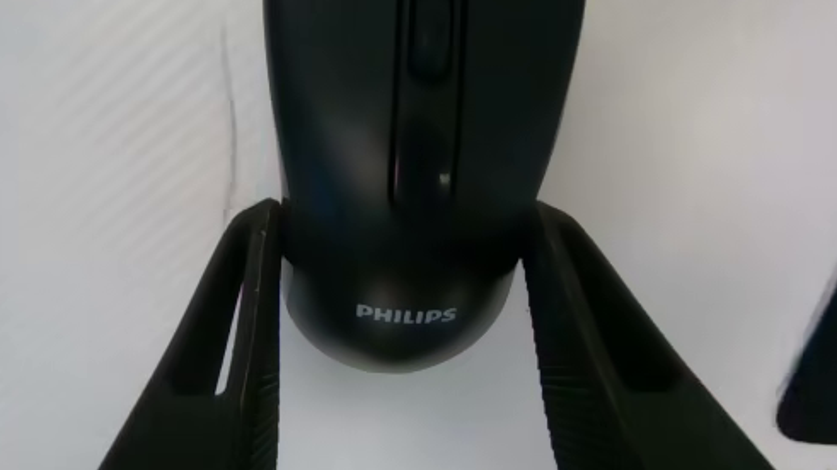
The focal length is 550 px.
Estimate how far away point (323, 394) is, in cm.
19.6
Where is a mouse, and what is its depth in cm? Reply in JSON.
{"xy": [409, 91], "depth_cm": 9.5}
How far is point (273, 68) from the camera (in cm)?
10.2
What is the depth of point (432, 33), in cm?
9.3
